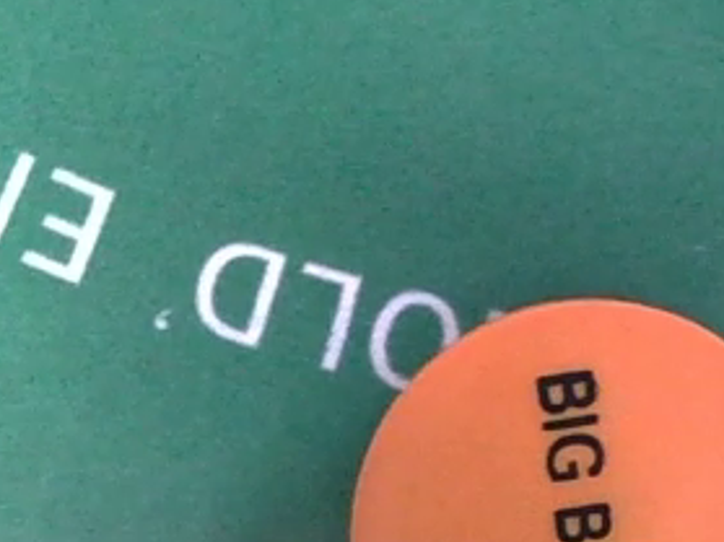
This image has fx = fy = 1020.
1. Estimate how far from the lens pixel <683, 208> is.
I'd estimate 4.1 in.
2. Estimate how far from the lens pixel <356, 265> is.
I'd estimate 4.1 in.
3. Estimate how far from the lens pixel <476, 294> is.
I'd estimate 4.1 in.
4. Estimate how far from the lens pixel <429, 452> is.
I'd estimate 4.1 in.
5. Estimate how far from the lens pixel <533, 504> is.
I'd estimate 4.0 in.
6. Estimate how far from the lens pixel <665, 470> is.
I'd estimate 4.0 in.
